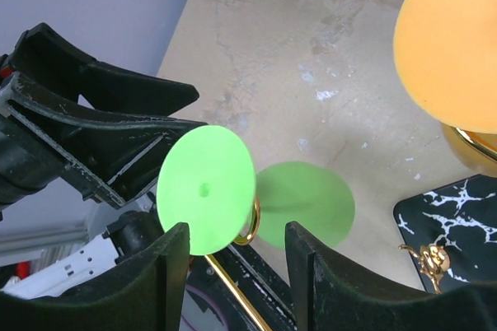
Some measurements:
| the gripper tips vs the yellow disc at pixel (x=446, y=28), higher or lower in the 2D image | Lower. |
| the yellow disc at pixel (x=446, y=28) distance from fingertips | 11.1 cm. |
